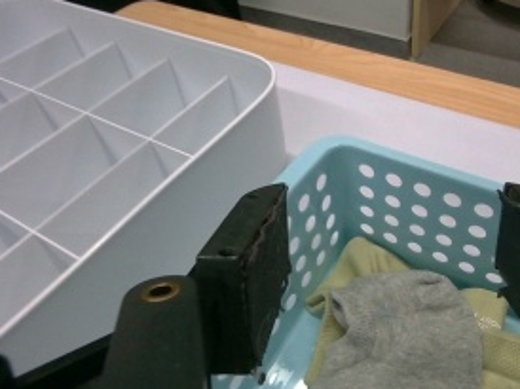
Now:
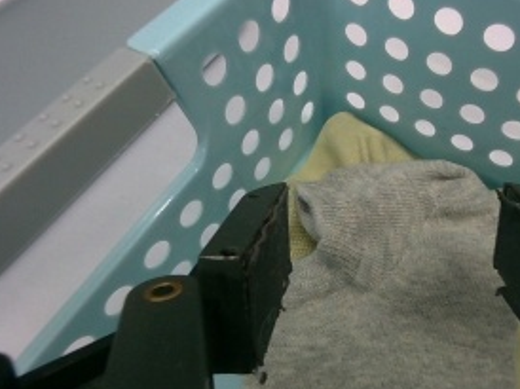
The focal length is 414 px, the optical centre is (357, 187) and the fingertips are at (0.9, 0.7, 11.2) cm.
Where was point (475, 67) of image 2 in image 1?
[441, 214]
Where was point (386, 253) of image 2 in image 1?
[391, 335]
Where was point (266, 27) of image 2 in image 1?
[313, 195]
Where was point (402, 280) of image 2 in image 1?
[402, 353]
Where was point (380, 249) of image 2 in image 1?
[387, 332]
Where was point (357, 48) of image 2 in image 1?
[367, 199]
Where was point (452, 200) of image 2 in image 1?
[433, 298]
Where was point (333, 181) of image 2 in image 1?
[354, 286]
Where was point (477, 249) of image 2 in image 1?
[449, 331]
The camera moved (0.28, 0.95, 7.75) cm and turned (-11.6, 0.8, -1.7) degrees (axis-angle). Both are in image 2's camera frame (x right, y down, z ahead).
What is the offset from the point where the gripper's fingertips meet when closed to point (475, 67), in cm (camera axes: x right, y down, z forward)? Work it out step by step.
In image 1: (441, 214)
Lens distortion: small
Without the rotation = (441, 214) rotated by (11.6, -0.8, 1.7) degrees = (436, 132)
Disparity in y = 132 − 67 = 65 px
Pixels from centre = 132 − 187 = -55 px
Depth = (focal length × move down − pixels from centre × move ahead) / disparity = (414 × 0.95 − (-55) × 7.75) / 65 = (393.3 − (-426.25)) / 65 = 819.55 / 65 = 12.6 cm
Right of the camera = (x − centre x) × depth / focal length = (475 − 357) × 12.6 / 414 = 3.6 cm
Down from the camera = (y − centre y) × depth / focal length = (67 − 187) × 12.6 / 414 = -3.7 cm
From the fingertips = (right, down, depth) − fingertips = (3.6, -3.7, 12.6) − (0.9, 0.7, 11.2) = (2.7, -4.4, 1.4) cm
Between the fingers? no
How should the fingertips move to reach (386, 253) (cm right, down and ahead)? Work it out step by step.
In image 1: (391, 335)
Lens distortion: small
Without the rotation = (391, 335) rotated by (11.6, -0.8, 1.7) degrees = (381, 246)
Disparity in y = 246 − 253 = -7 px, too small to triangulate
Depth ≈ 12.2 cm
Right of the camera = (x − centre x) × depth / focal length = (386 − 357) × 12.2 / 414 = 0.9 cm
Down from the camera = (y − centre y) × depth / focal length = (253 − 187) × 12.2 / 414 = 1.9 cm
From the fingertips = (right, down, depth) − fingertips = (0.9, 1.9, 12.2) − (0.9, 0.7, 11.2) = (0.0, 1.2, 1.0) cm
Between the fingers? maybe
